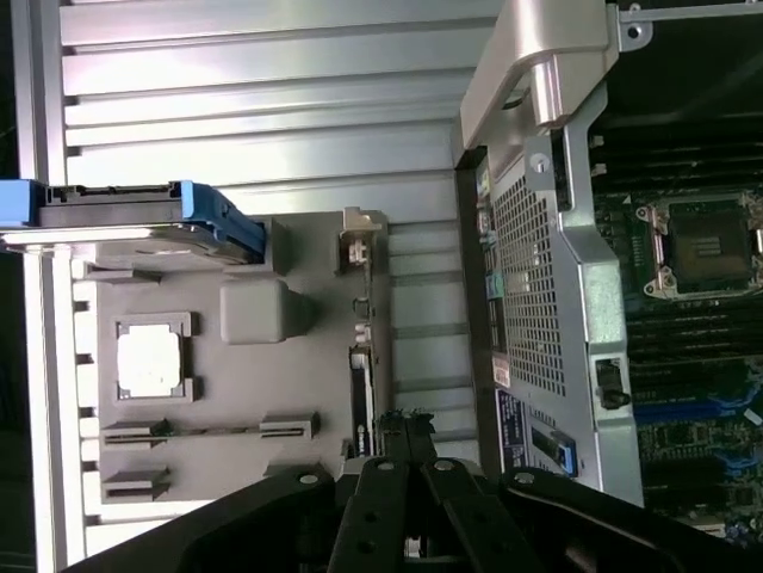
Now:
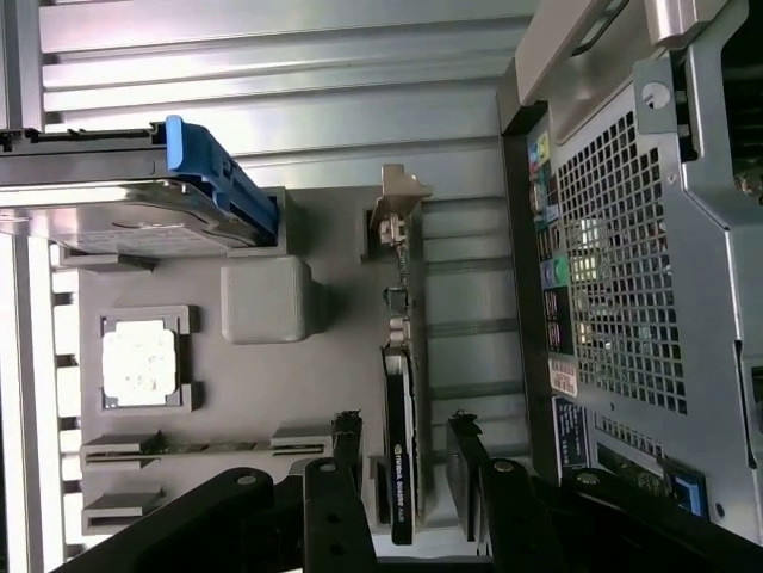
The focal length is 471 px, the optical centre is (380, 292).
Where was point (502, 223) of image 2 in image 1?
[456, 243]
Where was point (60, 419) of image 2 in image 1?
[79, 409]
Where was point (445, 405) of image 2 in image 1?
[407, 396]
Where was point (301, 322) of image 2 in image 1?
[279, 328]
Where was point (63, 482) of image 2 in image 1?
[82, 463]
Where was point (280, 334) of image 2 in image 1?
[266, 337]
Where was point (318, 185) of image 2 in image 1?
[302, 210]
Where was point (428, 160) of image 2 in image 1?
[394, 189]
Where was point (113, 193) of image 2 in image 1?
[140, 233]
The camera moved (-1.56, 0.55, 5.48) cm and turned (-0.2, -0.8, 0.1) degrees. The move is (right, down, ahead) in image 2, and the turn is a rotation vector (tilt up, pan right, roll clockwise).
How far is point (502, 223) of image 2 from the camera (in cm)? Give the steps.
Match in image 1: (456, 243)
Lens distortion: small
Without the rotation = (456, 243) rotated by (0.2, 0.8, -0.1) degrees = (463, 241)
Parallax in x = 463 - 502 = -39 px
Pixels from centre = 463 - 380 = 83 px
Depth = (focal length * move right - pixels from centre * move ahead) / parallax = (471 * (-1.56) - 83 * 5.48) / (-39) = (-734.76 - 454.84) / (-39) = -1189.6 / (-39) = 30.5 cm
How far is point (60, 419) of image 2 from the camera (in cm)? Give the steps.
Match in image 1: (79, 409)
Lens distortion: small
Without the rotation = (79, 409) rotated by (0.2, 0.8, -0.1) degrees = (89, 407)
Parallax in x = 89 - 60 = 29 px
Pixels from centre = 89 - 380 = -291 px
Depth = (focal length * move right - pixels from centre * move ahead) / parallax = (471 * (-1.56) - (-291) * 5.48) / 29 = (-734.76 - (-1594.68)) / 29 = 859.92 / 29 = 29.7 cm
